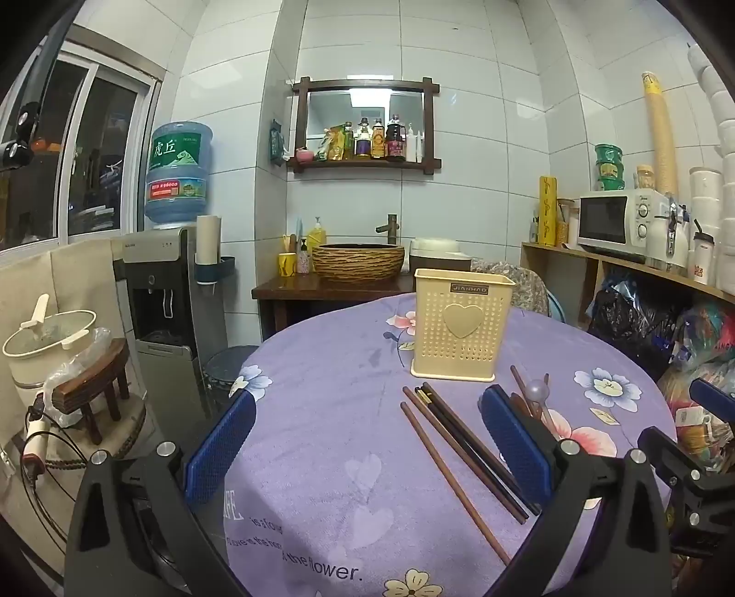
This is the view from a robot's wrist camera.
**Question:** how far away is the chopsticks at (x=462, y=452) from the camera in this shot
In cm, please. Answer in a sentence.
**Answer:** The camera is separated from the chopsticks at (x=462, y=452) by 25.8 cm.

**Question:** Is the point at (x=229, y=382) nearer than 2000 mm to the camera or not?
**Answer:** yes

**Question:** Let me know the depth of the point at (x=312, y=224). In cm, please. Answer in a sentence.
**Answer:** The range from the camera to the point at (x=312, y=224) is 139.5 cm.

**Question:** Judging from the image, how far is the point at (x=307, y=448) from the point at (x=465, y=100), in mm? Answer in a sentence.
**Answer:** The straight-line distance between the point at (x=307, y=448) and the point at (x=465, y=100) is 1696 mm.

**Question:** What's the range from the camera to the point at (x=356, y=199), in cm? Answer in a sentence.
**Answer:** The point at (x=356, y=199) lies at roughly 135.8 cm from the camera.

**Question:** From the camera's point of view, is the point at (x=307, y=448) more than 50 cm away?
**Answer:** no

